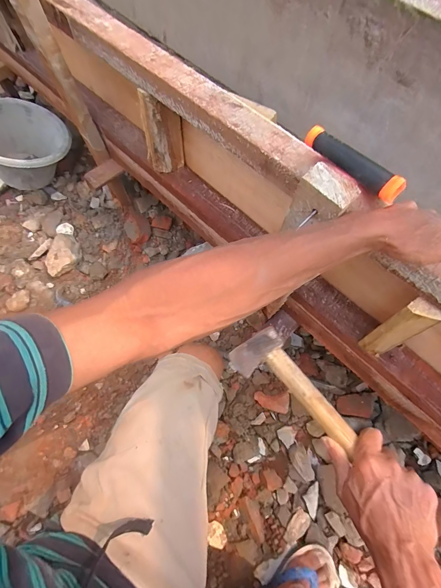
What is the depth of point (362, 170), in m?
0.32
